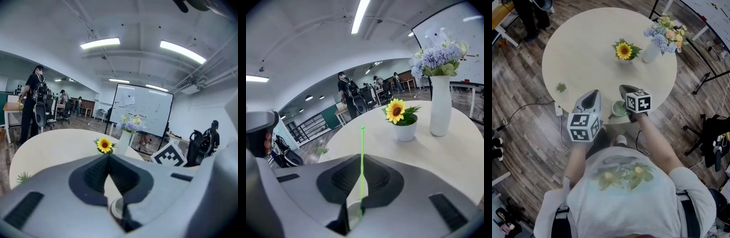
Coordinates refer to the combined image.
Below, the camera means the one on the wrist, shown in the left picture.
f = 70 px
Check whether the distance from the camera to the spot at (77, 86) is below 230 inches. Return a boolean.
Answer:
True
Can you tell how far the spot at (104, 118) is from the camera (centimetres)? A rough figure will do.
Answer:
472 centimetres
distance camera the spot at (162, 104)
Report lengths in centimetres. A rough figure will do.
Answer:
125 centimetres
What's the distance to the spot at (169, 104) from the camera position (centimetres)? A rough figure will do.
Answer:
121 centimetres
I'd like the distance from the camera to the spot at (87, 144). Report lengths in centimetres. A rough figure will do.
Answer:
57 centimetres
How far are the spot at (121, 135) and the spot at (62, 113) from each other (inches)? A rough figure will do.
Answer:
114 inches
